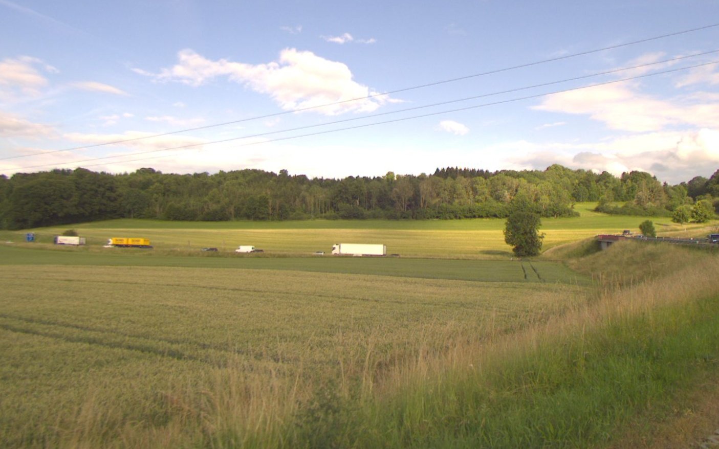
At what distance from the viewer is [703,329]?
8.25 meters

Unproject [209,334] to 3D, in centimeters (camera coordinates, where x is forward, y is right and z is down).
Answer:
(2347, -687, 485)

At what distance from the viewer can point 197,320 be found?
27.2m

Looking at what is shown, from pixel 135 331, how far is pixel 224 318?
5.12 m

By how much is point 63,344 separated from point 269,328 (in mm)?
8771

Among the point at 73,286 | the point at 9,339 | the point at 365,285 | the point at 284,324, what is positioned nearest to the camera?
the point at 9,339

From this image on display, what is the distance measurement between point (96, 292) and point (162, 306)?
34.3 feet

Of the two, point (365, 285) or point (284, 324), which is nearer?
point (284, 324)

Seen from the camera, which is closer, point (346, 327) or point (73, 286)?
point (346, 327)

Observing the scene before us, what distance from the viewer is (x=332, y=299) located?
37.4 m

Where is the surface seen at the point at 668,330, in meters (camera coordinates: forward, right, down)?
(8.81, 5.49, 1.82)

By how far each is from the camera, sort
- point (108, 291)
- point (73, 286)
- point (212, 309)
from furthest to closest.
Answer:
point (73, 286) > point (108, 291) > point (212, 309)

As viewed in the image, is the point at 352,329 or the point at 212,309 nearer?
the point at 352,329

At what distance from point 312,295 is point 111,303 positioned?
46.5 ft

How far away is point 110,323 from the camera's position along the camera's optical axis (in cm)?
2529

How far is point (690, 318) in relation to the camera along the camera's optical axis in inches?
359

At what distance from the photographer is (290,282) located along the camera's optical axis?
55045 millimetres

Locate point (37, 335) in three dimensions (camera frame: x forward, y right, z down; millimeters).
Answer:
(22000, -13655, 4523)

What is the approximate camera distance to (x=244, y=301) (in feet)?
116

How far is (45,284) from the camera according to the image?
4530cm

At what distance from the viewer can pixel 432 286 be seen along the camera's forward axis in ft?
184

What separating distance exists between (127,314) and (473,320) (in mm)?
19618

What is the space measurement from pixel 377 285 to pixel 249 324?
28.0m
